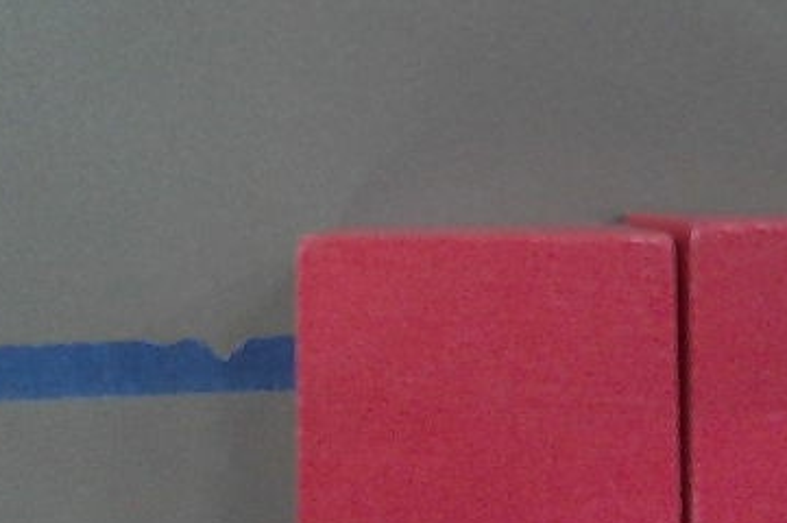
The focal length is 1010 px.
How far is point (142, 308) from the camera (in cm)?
18.5
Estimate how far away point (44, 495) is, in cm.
18.4
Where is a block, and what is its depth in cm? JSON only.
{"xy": [491, 463], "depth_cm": 13.4}
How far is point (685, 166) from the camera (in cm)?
18.5
